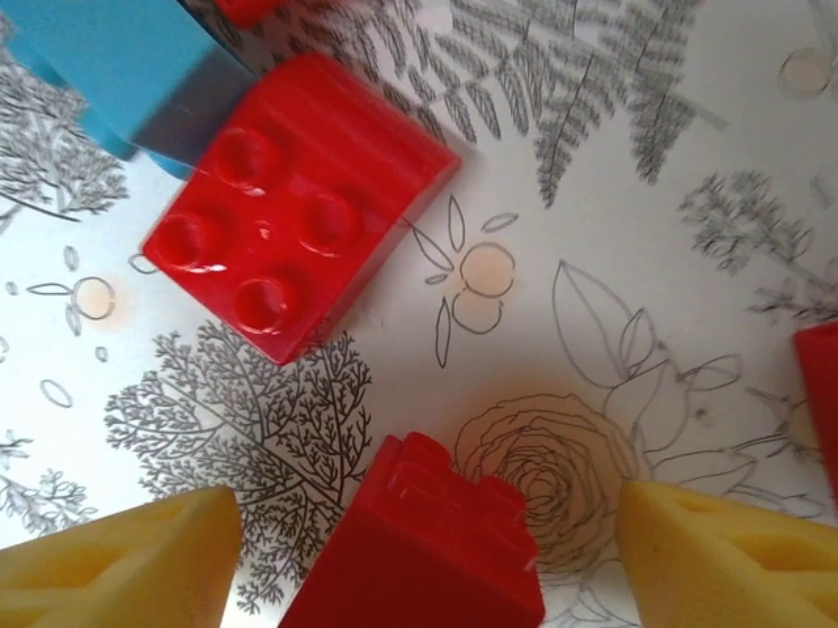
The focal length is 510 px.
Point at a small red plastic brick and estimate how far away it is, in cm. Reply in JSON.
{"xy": [283, 223], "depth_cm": 8.1}
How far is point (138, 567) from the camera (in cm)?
6.4
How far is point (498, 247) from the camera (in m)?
0.098
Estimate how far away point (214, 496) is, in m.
0.085
